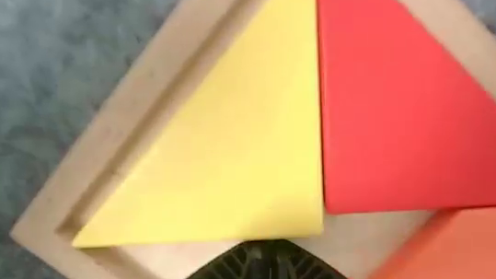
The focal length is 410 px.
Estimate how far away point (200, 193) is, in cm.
10.8
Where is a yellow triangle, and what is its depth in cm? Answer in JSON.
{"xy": [230, 170], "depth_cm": 10.6}
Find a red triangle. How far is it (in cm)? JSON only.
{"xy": [416, 137], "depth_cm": 10.3}
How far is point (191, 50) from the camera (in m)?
0.098
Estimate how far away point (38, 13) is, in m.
0.104
